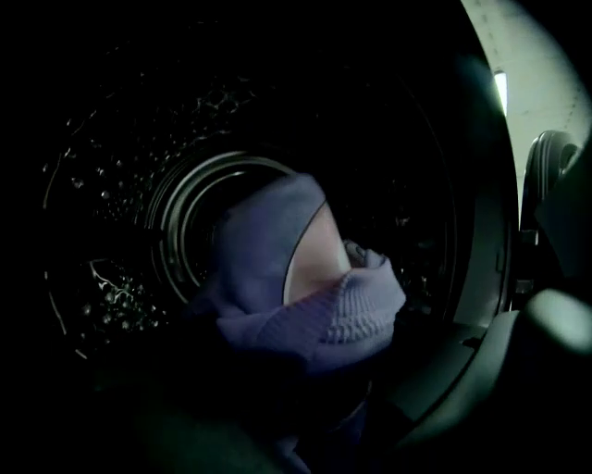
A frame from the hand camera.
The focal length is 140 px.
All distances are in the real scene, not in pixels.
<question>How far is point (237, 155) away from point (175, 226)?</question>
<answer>Around 23.6 centimeters.</answer>
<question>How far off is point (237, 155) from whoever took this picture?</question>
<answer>Somewhere near 31.7 centimeters.</answer>
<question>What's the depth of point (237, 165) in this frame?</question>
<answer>I'd say 33.1 centimeters.</answer>
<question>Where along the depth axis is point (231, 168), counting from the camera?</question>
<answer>Somewhere near 32.7 centimeters.</answer>
